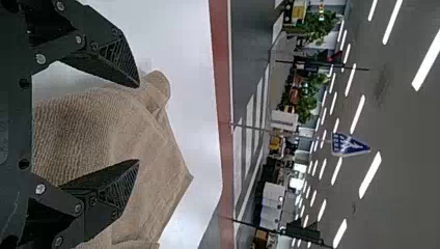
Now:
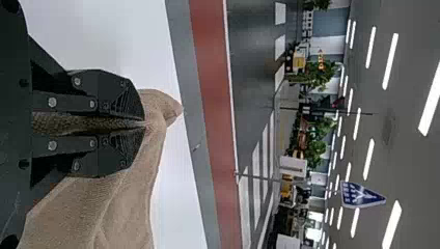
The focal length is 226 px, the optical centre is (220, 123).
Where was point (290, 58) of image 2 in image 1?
[289, 7]
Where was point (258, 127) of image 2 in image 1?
[254, 79]
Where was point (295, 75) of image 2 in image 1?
[293, 26]
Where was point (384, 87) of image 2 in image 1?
[384, 42]
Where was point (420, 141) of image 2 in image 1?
[412, 96]
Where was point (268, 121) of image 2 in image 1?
[263, 74]
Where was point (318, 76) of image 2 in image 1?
[317, 28]
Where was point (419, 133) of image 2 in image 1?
[412, 88]
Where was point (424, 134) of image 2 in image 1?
[417, 89]
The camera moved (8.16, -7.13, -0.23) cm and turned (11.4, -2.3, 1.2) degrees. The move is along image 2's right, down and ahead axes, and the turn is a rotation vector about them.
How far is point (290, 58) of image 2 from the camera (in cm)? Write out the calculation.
In image 1: (289, 7)
Lens distortion: small
Without the rotation = (289, 7) rotated by (-11.4, 2.3, -1.2) degrees = (291, 57)
Disparity in x = 291 − 290 = 1 px, too small to triangulate
Depth by eye ≈ 837.7 cm
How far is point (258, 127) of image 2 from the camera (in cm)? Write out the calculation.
In image 1: (254, 79)
Lens distortion: small
Without the rotation = (254, 79) rotated by (-11.4, 2.3, -1.2) degrees = (262, 124)
Disparity in x = 262 − 258 = 4 px, too small to triangulate
Depth by eye ≈ 498.7 cm
